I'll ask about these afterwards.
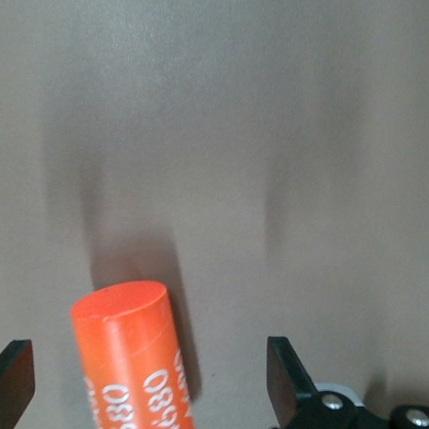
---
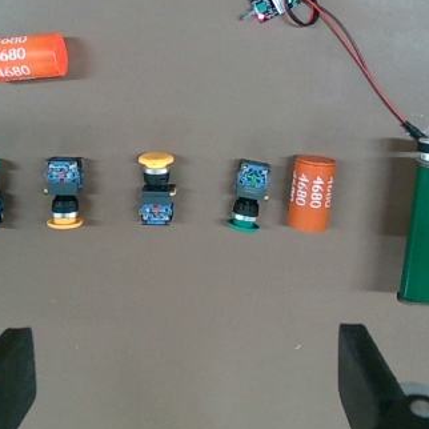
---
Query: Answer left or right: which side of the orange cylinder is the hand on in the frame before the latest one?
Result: right
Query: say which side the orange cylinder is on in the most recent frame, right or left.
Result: left
